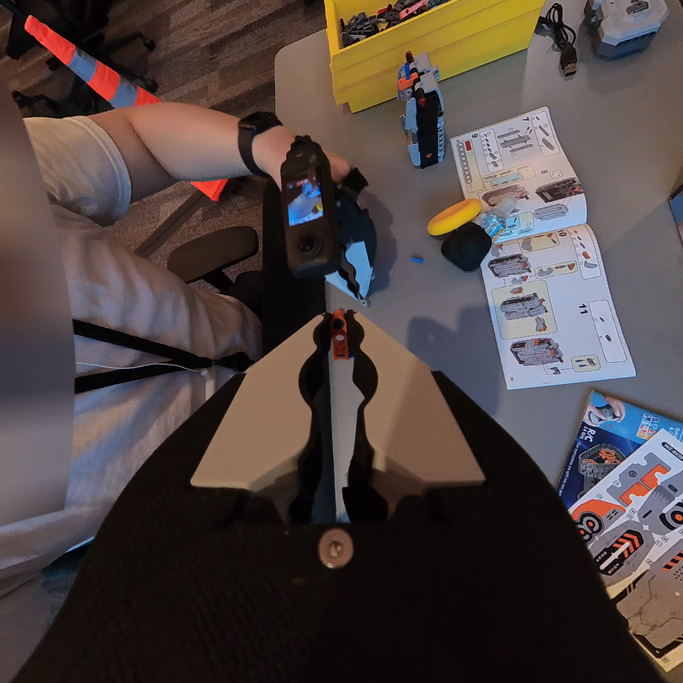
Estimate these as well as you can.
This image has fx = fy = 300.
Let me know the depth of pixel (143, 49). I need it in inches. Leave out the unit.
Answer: 79.6
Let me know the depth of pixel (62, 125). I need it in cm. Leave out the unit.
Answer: 32.6
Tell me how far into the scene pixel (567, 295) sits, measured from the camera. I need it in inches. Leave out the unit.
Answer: 13.7
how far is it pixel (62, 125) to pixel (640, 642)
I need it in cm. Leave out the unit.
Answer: 77.9
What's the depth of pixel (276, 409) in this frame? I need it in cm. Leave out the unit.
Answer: 8.2
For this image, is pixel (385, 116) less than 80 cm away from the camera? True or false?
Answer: True
